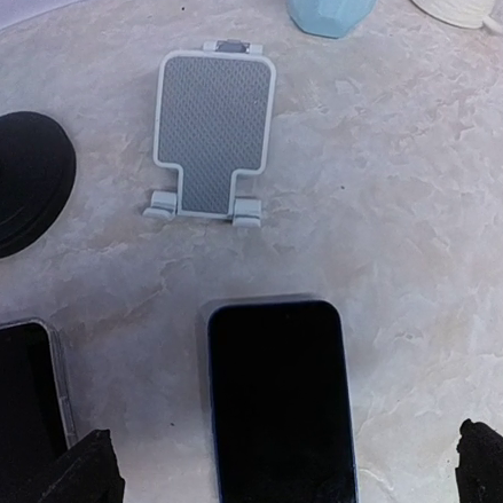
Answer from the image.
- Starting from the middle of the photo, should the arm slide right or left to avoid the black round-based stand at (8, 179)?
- right
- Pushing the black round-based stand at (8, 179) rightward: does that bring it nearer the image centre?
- yes
